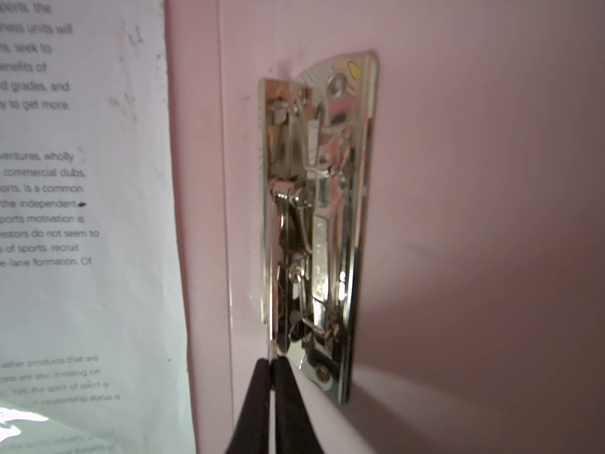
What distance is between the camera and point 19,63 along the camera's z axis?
0.257 feet

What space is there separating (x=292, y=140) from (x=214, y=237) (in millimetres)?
51

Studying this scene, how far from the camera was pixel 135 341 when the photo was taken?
4.29 inches

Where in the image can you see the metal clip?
(316,220)

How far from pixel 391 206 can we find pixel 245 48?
6.9 centimetres

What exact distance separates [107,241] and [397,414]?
121 millimetres

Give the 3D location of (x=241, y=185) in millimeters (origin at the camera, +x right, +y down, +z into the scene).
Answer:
(-25, -16, 100)

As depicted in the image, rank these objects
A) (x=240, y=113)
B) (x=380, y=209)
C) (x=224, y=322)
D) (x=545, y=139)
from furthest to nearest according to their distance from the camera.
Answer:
(x=224, y=322), (x=240, y=113), (x=380, y=209), (x=545, y=139)

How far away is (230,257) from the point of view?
4.30 inches

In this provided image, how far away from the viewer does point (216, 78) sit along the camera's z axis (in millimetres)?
91

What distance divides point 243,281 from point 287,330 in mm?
28

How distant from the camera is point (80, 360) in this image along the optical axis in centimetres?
10.6

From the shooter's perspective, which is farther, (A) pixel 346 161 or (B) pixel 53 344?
(B) pixel 53 344

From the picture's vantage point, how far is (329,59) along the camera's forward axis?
6.7cm

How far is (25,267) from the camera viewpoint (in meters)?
0.09

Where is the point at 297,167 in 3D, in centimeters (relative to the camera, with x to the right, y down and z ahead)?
(-0.2, -1.8, 8.5)

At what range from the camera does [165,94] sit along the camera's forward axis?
8.9cm

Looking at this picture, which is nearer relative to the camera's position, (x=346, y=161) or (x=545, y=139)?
(x=545, y=139)
